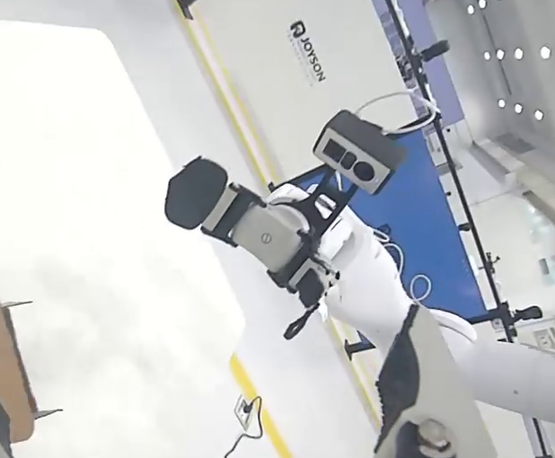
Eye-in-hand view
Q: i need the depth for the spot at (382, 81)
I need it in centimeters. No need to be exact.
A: about 304 cm
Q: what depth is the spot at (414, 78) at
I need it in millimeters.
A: about 3123 mm
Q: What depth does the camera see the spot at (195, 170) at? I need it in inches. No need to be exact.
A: about 13 in
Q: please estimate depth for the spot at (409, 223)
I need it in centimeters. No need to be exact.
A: about 333 cm
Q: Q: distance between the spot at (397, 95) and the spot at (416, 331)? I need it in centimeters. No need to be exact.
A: about 315 cm
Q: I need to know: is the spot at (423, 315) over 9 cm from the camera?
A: yep
